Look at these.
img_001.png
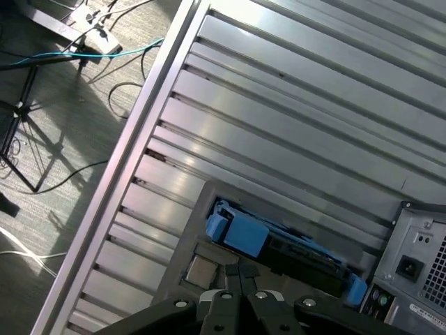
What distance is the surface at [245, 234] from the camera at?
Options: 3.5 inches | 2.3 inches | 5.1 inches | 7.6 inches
7.6 inches
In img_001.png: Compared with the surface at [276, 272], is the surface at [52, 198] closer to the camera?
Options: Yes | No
No
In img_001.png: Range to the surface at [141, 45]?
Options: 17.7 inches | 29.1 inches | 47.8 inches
47.8 inches
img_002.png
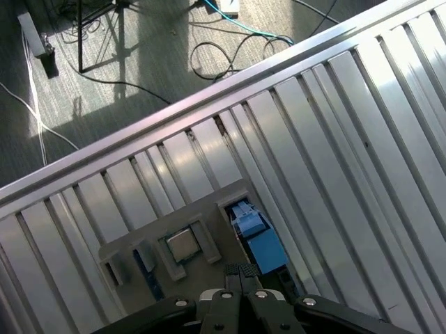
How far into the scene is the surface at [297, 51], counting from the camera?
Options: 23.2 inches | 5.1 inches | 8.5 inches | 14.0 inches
14.0 inches
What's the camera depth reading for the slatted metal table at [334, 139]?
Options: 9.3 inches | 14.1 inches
14.1 inches
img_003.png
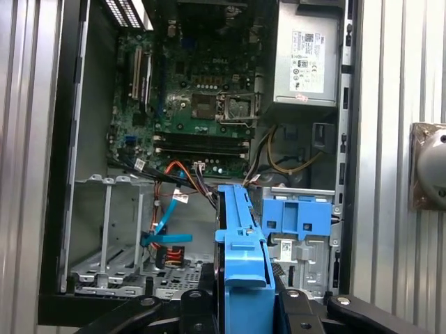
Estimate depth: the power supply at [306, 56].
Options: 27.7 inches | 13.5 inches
13.5 inches
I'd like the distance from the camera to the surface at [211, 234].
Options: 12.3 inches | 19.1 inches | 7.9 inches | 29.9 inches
19.1 inches
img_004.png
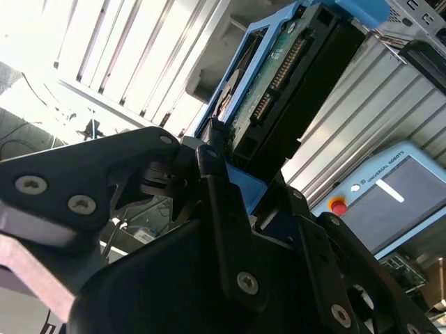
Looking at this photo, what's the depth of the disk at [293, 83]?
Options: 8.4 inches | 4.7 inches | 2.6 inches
4.7 inches
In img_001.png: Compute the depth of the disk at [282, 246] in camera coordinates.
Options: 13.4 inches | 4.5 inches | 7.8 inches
7.8 inches
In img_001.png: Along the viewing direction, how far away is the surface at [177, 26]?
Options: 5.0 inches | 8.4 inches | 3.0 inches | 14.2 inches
14.2 inches
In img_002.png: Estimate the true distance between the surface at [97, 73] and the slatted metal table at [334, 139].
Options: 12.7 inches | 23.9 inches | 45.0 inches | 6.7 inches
45.0 inches
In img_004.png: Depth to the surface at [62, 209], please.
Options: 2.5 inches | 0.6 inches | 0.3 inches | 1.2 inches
2.5 inches
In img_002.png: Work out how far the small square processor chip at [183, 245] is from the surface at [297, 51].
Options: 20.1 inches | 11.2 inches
11.2 inches
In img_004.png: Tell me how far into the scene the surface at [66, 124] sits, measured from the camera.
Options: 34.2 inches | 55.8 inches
55.8 inches
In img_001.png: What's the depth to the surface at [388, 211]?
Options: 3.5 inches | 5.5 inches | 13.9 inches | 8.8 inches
13.9 inches
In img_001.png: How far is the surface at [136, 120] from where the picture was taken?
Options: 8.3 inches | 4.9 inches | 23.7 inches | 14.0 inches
14.0 inches
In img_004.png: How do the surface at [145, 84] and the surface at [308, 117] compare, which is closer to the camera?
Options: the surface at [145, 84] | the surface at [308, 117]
the surface at [308, 117]
